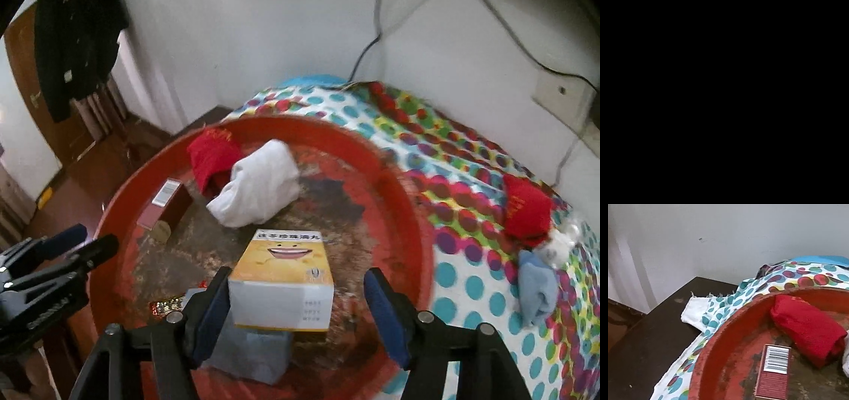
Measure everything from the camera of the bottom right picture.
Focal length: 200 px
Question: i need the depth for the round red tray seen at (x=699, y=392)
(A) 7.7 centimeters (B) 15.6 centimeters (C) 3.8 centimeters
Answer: (B)

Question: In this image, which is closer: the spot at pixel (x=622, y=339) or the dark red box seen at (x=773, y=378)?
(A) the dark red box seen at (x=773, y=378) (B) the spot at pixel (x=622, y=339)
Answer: (A)

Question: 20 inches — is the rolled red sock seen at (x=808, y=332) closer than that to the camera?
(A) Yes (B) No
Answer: (A)

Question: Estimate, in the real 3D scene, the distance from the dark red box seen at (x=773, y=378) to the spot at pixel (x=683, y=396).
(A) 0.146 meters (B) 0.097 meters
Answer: (B)

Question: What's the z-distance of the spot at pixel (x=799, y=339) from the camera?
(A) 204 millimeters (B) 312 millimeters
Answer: (A)

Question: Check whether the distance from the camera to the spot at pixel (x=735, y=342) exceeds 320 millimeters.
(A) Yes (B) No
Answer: (B)

